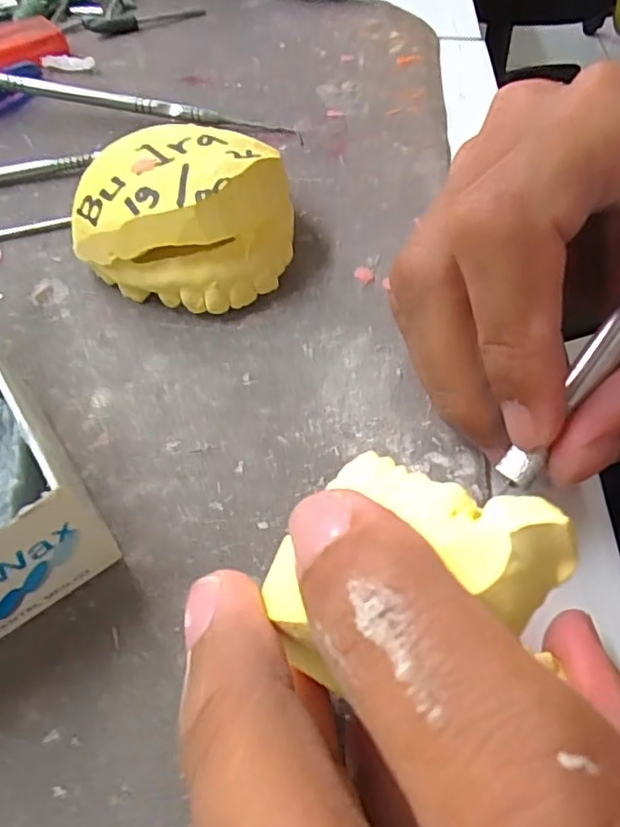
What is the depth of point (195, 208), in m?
0.158
